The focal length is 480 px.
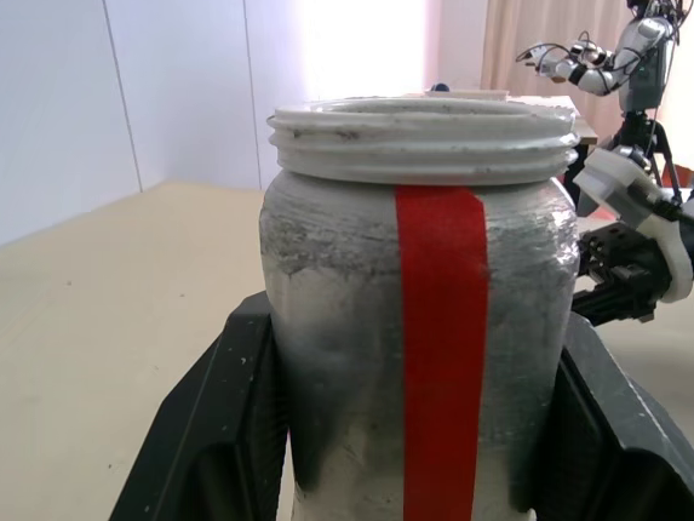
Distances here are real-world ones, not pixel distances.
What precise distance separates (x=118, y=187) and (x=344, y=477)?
77.9 cm

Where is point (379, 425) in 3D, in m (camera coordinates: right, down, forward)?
(0.004, 0.022, 0.063)

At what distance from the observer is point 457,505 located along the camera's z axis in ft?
0.218

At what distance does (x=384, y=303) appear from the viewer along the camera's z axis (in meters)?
0.057

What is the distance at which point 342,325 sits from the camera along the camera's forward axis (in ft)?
0.198

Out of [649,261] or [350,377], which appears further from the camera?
[649,261]

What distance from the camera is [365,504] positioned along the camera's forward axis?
6.9cm

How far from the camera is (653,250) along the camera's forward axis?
0.287 metres

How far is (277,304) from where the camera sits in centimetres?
6.8

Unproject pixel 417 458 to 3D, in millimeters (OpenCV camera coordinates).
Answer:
(10, 27, 63)

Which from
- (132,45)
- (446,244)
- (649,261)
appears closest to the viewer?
(446,244)

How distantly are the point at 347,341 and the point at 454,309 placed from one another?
1.4cm

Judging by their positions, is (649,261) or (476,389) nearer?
(476,389)

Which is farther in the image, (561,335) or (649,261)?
(649,261)

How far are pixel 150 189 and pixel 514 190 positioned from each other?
873 mm

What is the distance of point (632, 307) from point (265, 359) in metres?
0.291

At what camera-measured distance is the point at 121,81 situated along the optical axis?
2.387 feet

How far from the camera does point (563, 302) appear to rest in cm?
6.3

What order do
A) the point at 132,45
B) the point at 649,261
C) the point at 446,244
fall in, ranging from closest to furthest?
the point at 446,244 < the point at 649,261 < the point at 132,45

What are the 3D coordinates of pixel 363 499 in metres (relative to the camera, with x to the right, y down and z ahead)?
(0.002, 0.035, 0.069)

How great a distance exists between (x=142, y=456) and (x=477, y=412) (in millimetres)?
43

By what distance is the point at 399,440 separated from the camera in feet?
0.206
